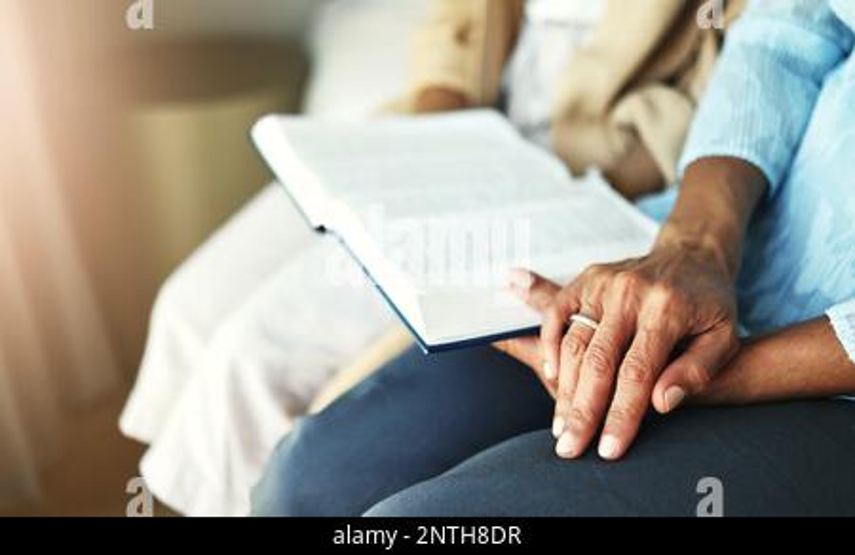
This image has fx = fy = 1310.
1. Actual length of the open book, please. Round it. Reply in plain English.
27 cm or so.
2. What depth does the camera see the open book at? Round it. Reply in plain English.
Its depth is about 88 cm.
